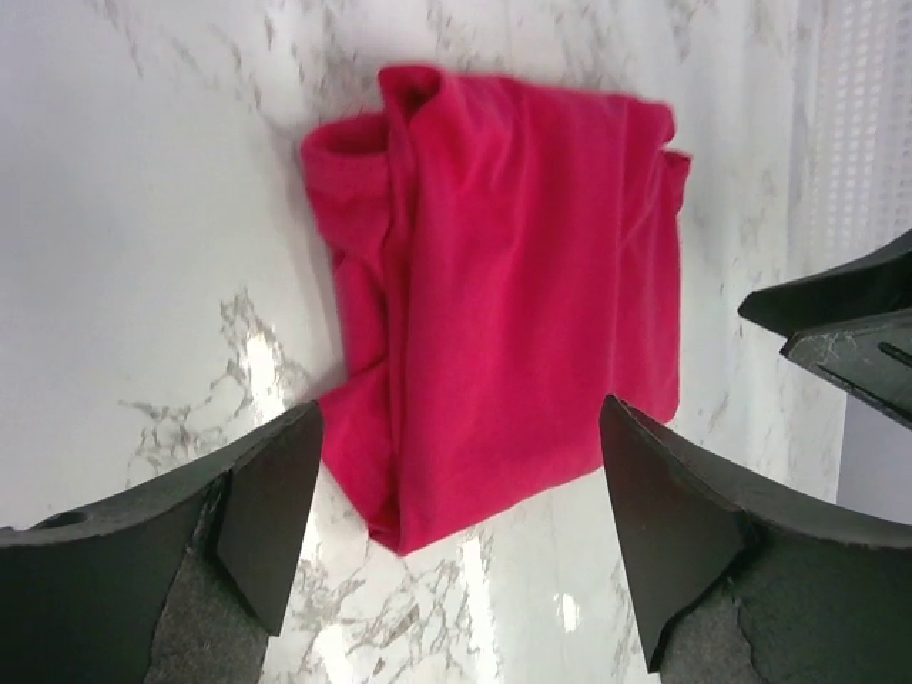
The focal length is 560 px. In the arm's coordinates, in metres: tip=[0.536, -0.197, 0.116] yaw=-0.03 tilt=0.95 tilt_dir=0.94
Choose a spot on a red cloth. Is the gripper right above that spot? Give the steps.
Red cloth: at (495, 213)
Spot straight below the gripper: (309, 363)
Offset right in the image ~ 0.072 m
Offset up in the image ~ 0.060 m
Image right, in the arm's axes = (cos(yaw), sin(yaw)) = (cos(-0.03), sin(-0.03)) = (1.000, -0.030)
Image up, in the arm's axes = (-sin(yaw), cos(yaw)) = (0.030, 1.000)
Move = offset right * image right + offset up * image up = 0.072 * (1.000, -0.030) + 0.060 * (0.030, 1.000) = (0.074, 0.058) m
Goal = tip + move = (0.536, -0.197) + (0.074, 0.058) = (0.610, -0.139) m
Distance to move = sqrt(0.074**2 + 0.058**2) = 0.094 m
Lined up (within 0.02 m)? 0.094 >= 0.02, so no
